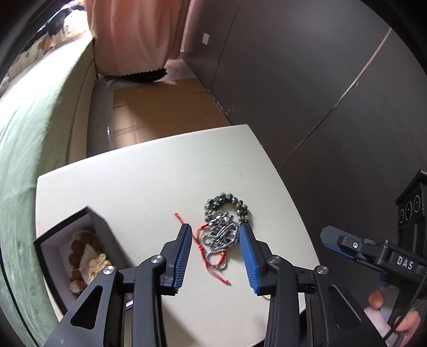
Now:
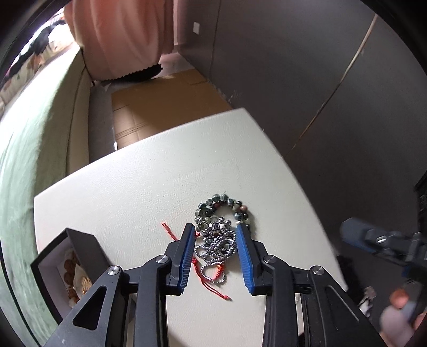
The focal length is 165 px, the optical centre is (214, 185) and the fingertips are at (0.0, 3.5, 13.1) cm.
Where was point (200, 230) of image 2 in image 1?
[209, 220]
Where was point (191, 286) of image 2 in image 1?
[196, 269]
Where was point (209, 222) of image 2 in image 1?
[216, 214]
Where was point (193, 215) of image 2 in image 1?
[203, 208]
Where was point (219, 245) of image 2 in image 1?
[224, 234]
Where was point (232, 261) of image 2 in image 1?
[233, 250]
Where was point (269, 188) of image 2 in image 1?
[265, 193]
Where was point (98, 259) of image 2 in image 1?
[111, 241]
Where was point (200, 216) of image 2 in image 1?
[209, 209]
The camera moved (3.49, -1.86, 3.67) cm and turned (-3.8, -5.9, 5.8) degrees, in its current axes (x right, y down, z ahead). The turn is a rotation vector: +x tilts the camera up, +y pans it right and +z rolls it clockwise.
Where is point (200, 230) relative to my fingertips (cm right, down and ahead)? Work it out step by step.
Match in image 1: (209, 220)
Lens distortion: small
Corrected for the turn = (209, 220) rotated by (3.8, 5.9, -5.8) degrees = (229, 208)
Shift in x = 229 - 200 = 29 px
Pixels from centre = 229 - 214 = 15 px
Depth = (focal length * move right - pixels from centre * move ahead) / shift = (165 * 3.49 - 15 * 3.67) / 29 = (575.85 - 55.05) / 29 = 520.8 / 29 = 18.0 cm
Right of the camera = (x - centre x) * depth / focal length = (200 - 214) * 18.0 / 165 = -1.5 cm
Down from the camera = (y - centre y) * depth / focal length = (230 - 185) * 18.0 / 165 = 4.9 cm
From the fingertips = (right, down, depth) - fingertips = (-1.5, 4.9, 18.0) - (0.0, 3.5, 13.1) = (-1.5, 1.4, 4.9) cm
Between the fingers? no
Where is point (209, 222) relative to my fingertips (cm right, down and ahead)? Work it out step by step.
Match in image 1: (216, 214)
Lens distortion: small
Corrected for the turn = (216, 214) rotated by (3.8, 5.9, -5.8) degrees = (235, 202)
Shift in x = 235 - 209 = 26 px
Pixels from centre = 235 - 214 = 21 px
Depth = (focal length * move right - pixels from centre * move ahead) / shift = (165 * 3.49 - 21 * 3.67) / 26 = (575.85 - 77.07) / 26 = 498.78 / 26 = 19.2 cm
Right of the camera = (x - centre x) * depth / focal length = (209 - 214) * 19.2 / 165 = -0.6 cm
Down from the camera = (y - centre y) * depth / focal length = (222 - 185) * 19.2 / 165 = 4.3 cm
From the fingertips = (right, down, depth) - fingertips = (-0.6, 4.3, 19.2) - (0.0, 3.5, 13.1) = (-0.6, 0.8, 6.1) cm
Between the fingers? no
